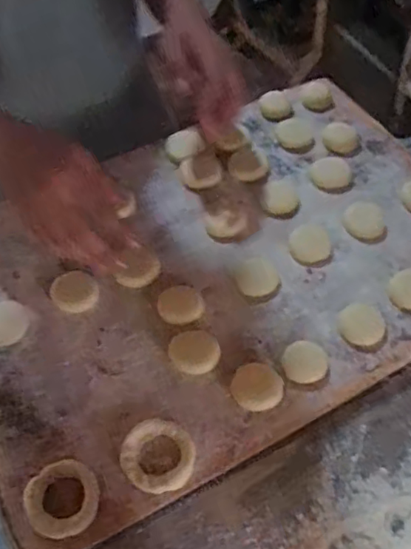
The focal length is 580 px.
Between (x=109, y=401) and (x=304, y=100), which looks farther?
(x=304, y=100)

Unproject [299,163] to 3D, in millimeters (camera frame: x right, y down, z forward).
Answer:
(121, -140, 760)

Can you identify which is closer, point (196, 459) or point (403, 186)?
point (196, 459)

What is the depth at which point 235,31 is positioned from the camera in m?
2.349

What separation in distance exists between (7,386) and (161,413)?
0.159m

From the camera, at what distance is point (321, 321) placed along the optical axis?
62.1 cm

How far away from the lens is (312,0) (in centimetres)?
203.8

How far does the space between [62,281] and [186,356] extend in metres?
0.162

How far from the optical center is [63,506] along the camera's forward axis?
51.0cm

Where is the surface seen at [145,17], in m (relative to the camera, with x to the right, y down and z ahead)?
(-0.091, -0.395, 0.953)

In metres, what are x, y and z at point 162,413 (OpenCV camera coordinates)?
(-0.043, 0.137, 0.568)

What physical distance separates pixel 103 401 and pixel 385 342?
29.8 cm

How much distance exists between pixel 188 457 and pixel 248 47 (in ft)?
6.603

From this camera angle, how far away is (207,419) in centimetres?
56.2

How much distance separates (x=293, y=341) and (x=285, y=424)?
0.294 feet

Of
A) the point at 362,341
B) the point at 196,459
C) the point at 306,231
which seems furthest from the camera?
the point at 306,231

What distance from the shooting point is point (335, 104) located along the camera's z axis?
82.2cm

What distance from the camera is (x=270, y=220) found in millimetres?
698

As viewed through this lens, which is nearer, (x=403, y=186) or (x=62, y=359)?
(x=62, y=359)

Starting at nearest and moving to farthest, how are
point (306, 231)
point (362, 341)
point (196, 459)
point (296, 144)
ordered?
point (196, 459), point (362, 341), point (306, 231), point (296, 144)

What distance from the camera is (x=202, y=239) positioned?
69.4 cm

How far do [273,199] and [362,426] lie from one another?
290mm

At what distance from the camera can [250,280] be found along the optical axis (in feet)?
2.149
